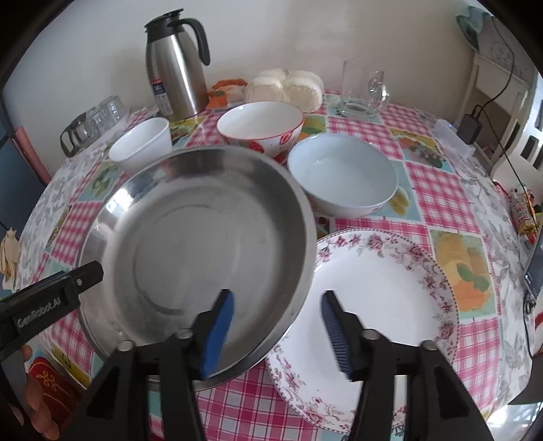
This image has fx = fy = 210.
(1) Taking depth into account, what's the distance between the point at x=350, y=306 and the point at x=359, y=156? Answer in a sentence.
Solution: The point at x=350, y=306 and the point at x=359, y=156 are 16.8 cm apart.
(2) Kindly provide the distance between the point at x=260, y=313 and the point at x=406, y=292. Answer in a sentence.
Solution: Measured point to point, the point at x=260, y=313 and the point at x=406, y=292 are 14.2 cm apart.
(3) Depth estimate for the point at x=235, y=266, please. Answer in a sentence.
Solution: The estimated depth of the point at x=235, y=266 from the camera is 17.0 cm.
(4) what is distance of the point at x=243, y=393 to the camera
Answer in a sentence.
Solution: The depth of the point at x=243, y=393 is 13.9 cm.
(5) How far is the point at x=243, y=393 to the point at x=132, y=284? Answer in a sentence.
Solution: The distance of the point at x=243, y=393 from the point at x=132, y=284 is about 14.2 cm.
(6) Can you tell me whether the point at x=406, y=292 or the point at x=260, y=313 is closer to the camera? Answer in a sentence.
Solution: Between the point at x=406, y=292 and the point at x=260, y=313, the lens is nearest to the point at x=260, y=313.
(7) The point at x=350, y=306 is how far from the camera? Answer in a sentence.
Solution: The distance between the lens and the point at x=350, y=306 is 17.2 cm.
